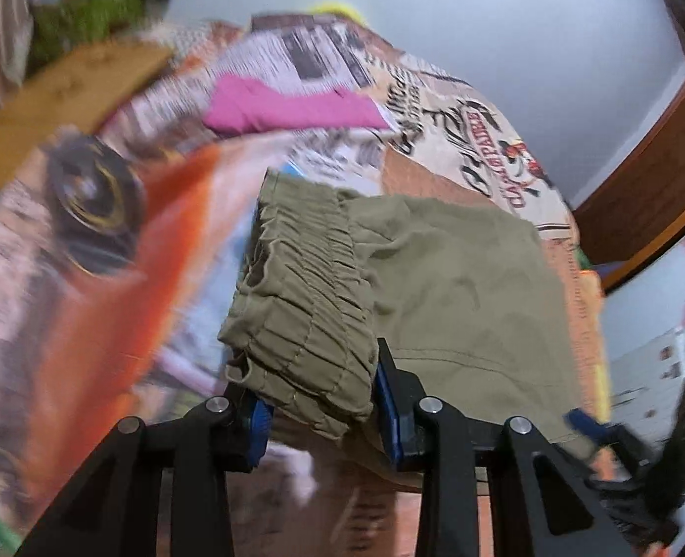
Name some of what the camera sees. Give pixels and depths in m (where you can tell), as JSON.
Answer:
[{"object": "pink garment", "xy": [294, 109], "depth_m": 0.369}, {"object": "elastic waistband", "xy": [308, 307]}]

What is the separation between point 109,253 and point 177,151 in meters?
0.160

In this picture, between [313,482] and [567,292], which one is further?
[567,292]

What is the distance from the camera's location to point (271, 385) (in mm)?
88

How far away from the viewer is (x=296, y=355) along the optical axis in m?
0.091

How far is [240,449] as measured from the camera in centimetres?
6.4

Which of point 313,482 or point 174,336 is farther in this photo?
point 174,336

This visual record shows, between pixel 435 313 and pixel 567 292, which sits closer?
pixel 435 313

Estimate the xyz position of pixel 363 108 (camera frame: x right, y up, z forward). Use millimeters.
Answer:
(35, 251, 399)

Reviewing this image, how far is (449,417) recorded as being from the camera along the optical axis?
0.071 meters

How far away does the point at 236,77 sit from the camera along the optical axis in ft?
1.336

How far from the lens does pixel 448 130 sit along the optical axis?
52.8 cm

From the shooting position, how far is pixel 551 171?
1.725 metres

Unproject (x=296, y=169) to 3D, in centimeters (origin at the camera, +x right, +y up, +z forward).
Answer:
(-4.4, 10.8, 28.5)

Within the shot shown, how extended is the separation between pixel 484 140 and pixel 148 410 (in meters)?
0.675

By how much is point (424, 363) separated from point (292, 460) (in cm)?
8.3

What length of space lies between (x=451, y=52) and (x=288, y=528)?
174.2 centimetres

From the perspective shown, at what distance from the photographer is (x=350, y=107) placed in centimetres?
39.7
